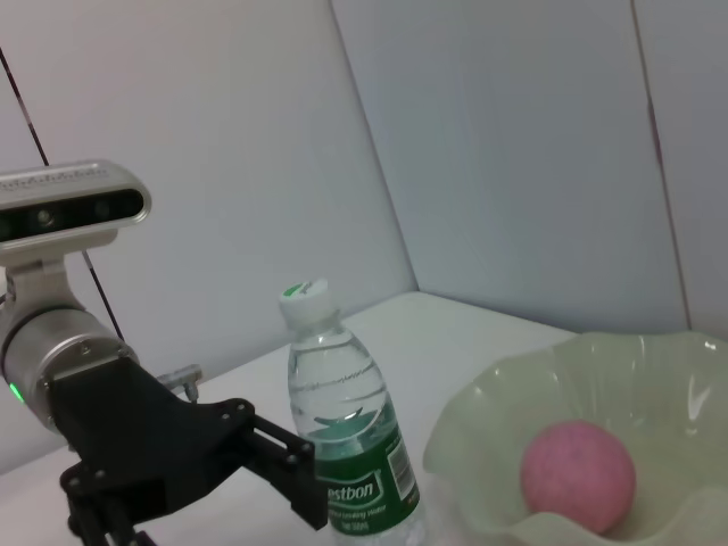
Please determine how far apart the point at (75,482) and the point at (242,248) are.
1: 55 centimeters 2: 264 centimeters 3: 121 centimeters
=> 1
Please determine how far apart the point at (609,174) and the point at (622,212) are.
1: 2 centimeters 2: 3 centimeters 3: 6 centimeters 4: 1 centimeter
=> 2
Please determine how far apart the point at (430,87) and the point at (130,363) are.
1: 48 centimeters 2: 27 centimeters
=> 1
